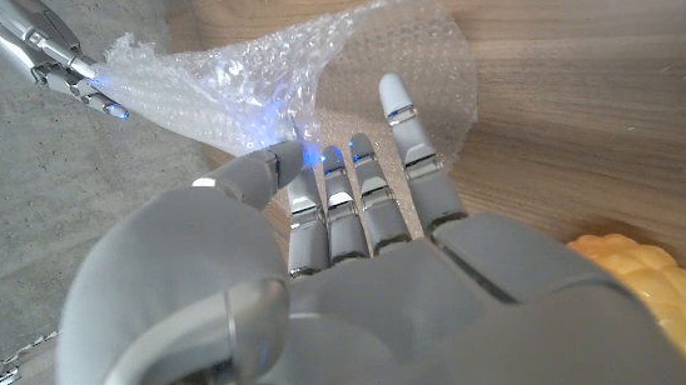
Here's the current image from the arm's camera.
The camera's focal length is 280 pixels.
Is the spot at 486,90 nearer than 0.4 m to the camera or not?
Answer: yes
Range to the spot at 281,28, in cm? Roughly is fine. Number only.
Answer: 39
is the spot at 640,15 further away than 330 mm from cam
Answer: no
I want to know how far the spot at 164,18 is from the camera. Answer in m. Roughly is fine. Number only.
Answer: 0.75
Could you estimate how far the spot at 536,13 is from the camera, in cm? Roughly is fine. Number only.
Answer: 20
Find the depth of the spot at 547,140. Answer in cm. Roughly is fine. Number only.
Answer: 22
